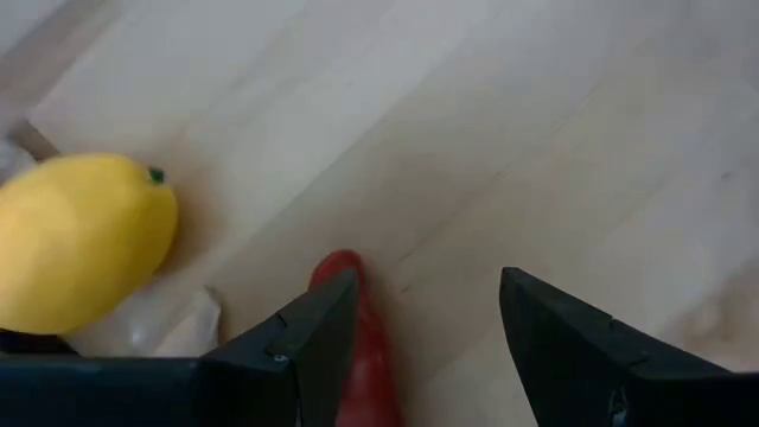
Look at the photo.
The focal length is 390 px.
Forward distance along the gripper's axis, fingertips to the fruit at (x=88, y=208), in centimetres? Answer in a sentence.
Along the gripper's pointing direction, the fruit at (x=88, y=208) lies ahead of the fingertips by 1.5 cm.
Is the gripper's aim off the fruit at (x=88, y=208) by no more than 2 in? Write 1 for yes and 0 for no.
0
